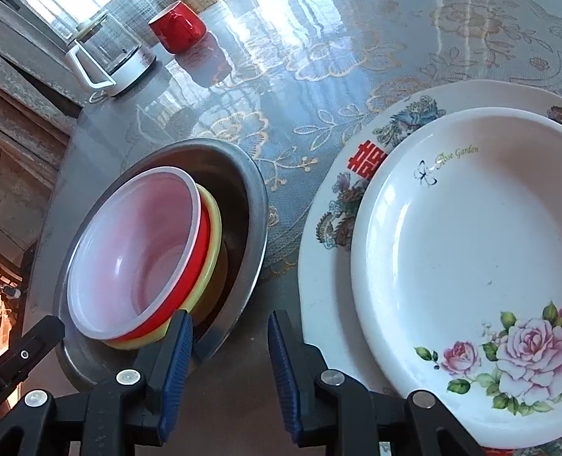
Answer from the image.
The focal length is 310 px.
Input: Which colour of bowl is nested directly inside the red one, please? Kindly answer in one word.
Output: Pink
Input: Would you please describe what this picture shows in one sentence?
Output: A black gripper reaches over a table with a patterned cloth, where nested colourful bowls sit in a metal basin beside stacked floral dishes, with a red mug and a clear kettle-like jug in the background.
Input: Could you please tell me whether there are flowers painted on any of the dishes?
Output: Yes, there are.
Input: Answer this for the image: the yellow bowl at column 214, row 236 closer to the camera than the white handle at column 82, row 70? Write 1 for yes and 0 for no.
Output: 1
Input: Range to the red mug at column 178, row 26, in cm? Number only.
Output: 44.5
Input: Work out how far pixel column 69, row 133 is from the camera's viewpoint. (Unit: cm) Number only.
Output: 83.2
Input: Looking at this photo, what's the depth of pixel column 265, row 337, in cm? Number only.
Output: 16.6
